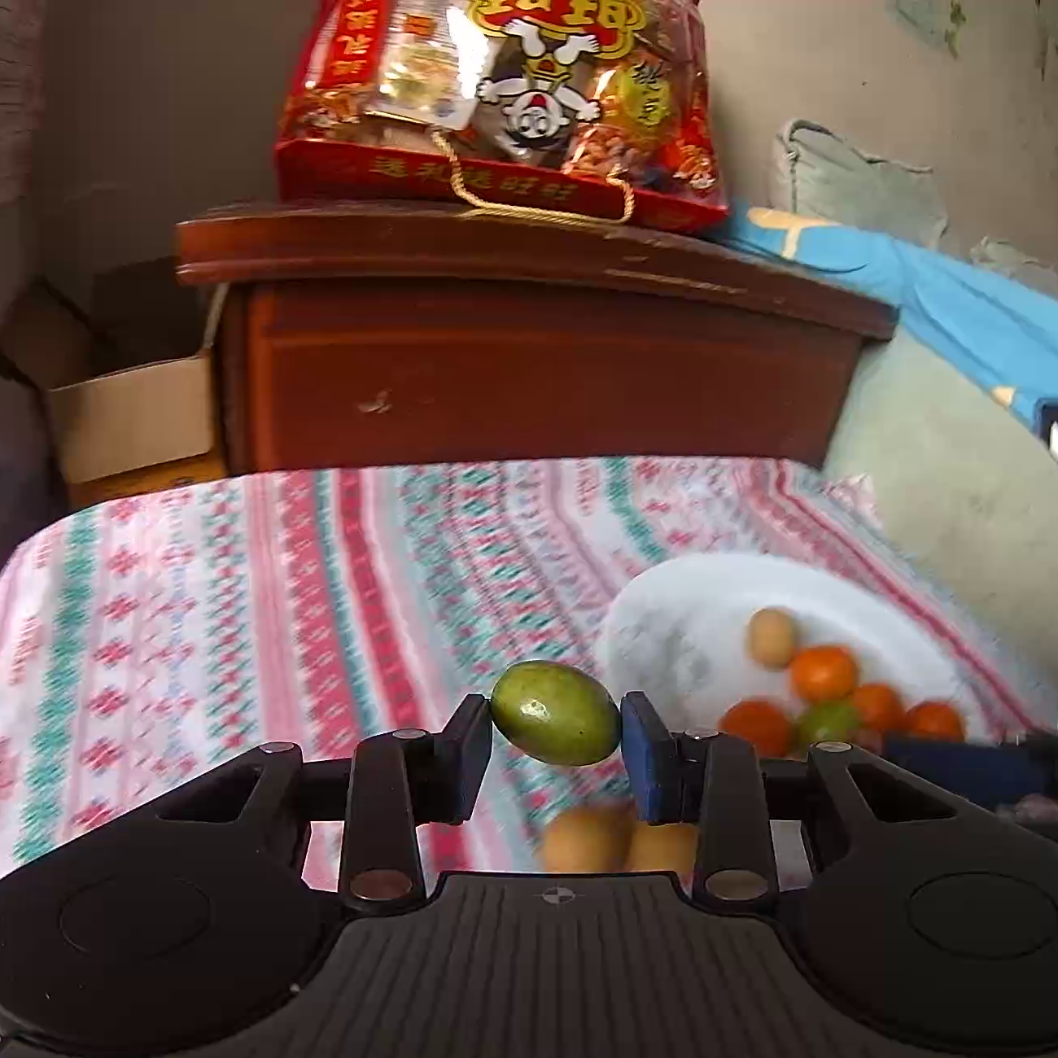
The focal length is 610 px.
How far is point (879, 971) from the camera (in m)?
0.04
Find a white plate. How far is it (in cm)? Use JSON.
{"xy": [674, 630], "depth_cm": 28.6}
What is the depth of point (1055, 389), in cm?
30.0
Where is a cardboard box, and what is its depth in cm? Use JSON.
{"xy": [136, 427], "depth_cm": 33.4}
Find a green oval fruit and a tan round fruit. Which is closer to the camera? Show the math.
Green oval fruit: at (548, 706), depth ≈ 14.6 cm
Tan round fruit: at (773, 633), depth ≈ 27.0 cm
Compare the depths: 14.6 < 27.0
Closer: green oval fruit
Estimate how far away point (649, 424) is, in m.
0.38
